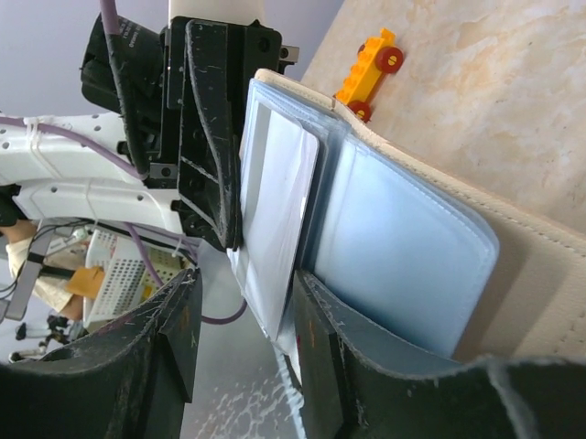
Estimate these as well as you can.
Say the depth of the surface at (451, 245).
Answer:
88 millimeters, roughly.
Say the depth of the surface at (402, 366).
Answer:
66 millimeters, roughly.
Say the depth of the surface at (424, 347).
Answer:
97 millimeters, roughly.
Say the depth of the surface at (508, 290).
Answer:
83 millimeters, roughly.
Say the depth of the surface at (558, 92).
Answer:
280 millimeters, roughly.
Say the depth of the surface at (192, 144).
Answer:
231 millimeters, roughly.
